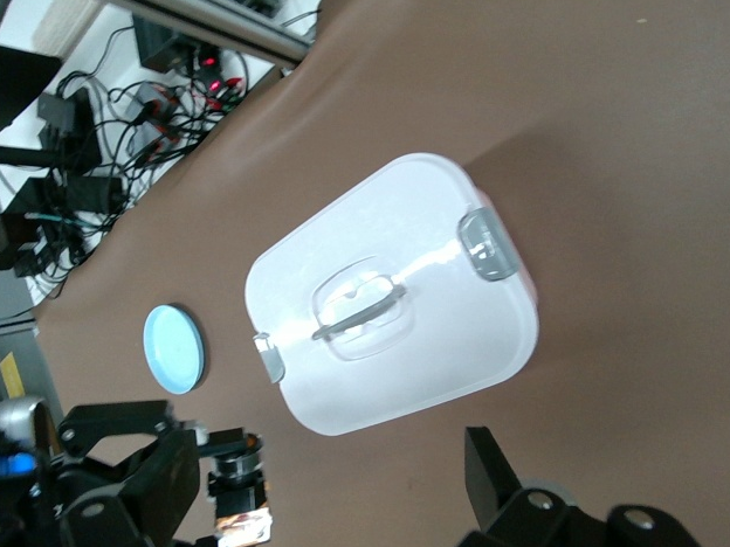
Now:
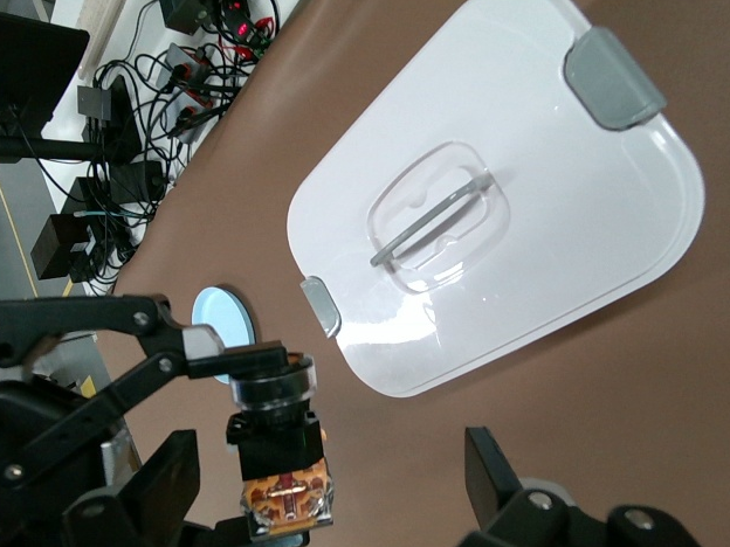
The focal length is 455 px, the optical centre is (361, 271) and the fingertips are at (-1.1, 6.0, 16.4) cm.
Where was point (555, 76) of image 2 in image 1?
[451, 233]
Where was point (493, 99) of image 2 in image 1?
[410, 235]
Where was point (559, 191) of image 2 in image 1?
[449, 310]
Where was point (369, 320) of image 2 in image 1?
[307, 375]
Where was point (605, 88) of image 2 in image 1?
[482, 252]
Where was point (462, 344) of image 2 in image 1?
[375, 403]
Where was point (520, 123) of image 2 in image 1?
[426, 257]
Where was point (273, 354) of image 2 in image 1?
[238, 443]
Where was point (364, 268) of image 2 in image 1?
[306, 335]
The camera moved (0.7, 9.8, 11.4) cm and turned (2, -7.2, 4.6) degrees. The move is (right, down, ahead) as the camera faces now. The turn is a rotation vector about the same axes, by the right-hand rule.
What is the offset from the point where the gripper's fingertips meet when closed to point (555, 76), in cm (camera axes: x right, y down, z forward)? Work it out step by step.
Match in image 1: (451, 233)
Lens distortion: small
Without the rotation = (451, 233) rotated by (-2, 7.2, -4.6) degrees = (509, 238)
Disparity in y = 238 − 76 = 162 px
Pixels from centre = 238 − 271 = -33 px
Depth = (focal length × move down − pixels from centre × move ahead) ÷ disparity = (455 × 9.8 − (-33) × 11.4) ÷ 162 = (4459 − (-376.2)) ÷ 162 = 4835.2 ÷ 162 = 29.8 cm
Right of the camera ≈ 12.9 cm
Down from the camera ≈ -13.0 cm
From the fingertips = (right, down, depth) − fingertips = (12.9, -13.0, 29.8) − (-1.1, 6.0, 16.4) = (14.0, -19.0, 13.4) cm
Between the fingers? no
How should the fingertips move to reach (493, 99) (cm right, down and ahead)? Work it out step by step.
Match in image 1: (410, 235)
Lens distortion: small
Without the rotation = (410, 235) rotated by (-2, 7.2, -4.6) degrees = (466, 244)
Disparity in y = 244 − 99 = 145 px
Pixels from centre = 244 − 271 = -27 px
Depth = (focal length × move down − pixels from centre × move ahead) ÷ disparity = (455 × 9.8 − (-27) × 11.4) ÷ 145 = (4459 − (-307.8)) ÷ 145 = 4766.8 ÷ 145 = 32.9 cm
Right of the camera ≈ 9.6 cm
Down from the camera ≈ -12.6 cm
From the fingertips = (right, down, depth) − fingertips = (9.6, -12.6, 32.9) − (-1.1, 6.0, 16.4) = (10.7, -18.6, 16.5) cm
Between the fingers? no
